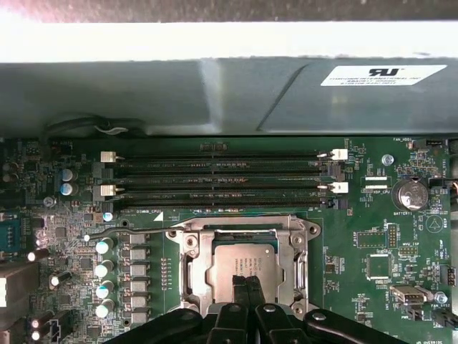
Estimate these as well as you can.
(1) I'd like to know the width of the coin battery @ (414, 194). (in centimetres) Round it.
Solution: 2 cm
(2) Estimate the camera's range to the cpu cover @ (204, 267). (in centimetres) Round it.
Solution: 18 cm
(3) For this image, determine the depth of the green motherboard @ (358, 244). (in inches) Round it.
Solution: 8 in
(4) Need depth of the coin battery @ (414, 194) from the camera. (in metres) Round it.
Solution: 0.19 m
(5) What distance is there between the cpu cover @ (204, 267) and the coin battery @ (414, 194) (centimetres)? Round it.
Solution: 15 cm
